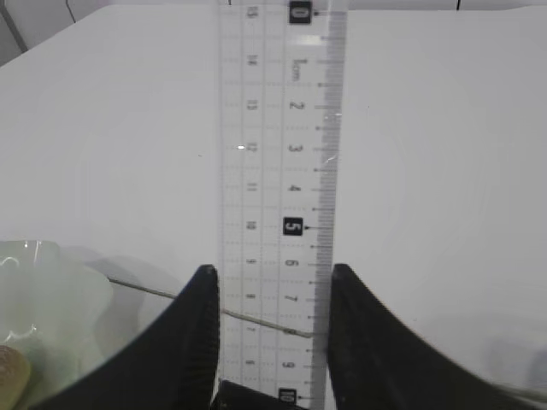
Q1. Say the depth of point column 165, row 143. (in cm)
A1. 47.5 cm

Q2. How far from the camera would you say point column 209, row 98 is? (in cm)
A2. 53.6 cm

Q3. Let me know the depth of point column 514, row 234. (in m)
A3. 0.316 m

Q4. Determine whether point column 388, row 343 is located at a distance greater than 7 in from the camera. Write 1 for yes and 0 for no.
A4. 0

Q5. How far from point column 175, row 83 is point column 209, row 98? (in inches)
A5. 3.0 in

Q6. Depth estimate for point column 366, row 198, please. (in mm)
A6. 365 mm

